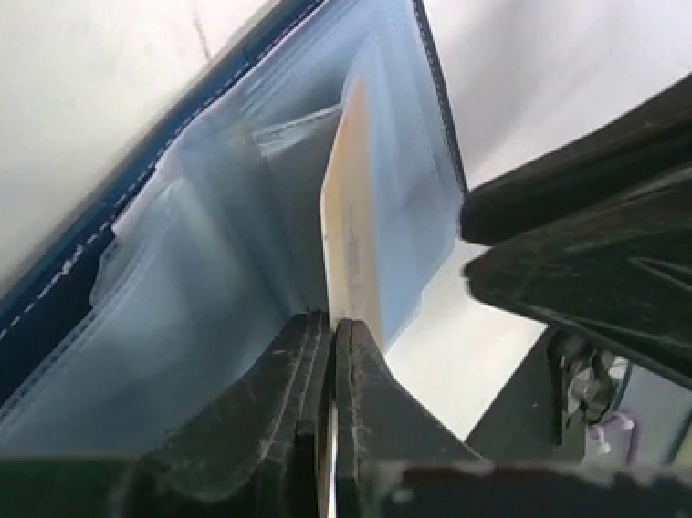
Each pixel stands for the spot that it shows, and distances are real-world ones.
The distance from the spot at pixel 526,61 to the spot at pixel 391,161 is 9 centimeters.
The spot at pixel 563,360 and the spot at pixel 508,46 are 17 centimeters apart.
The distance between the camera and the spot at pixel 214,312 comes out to 15 centimeters.
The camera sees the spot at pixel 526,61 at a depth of 26 centimeters.
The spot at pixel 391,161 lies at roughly 20 centimeters from the camera.
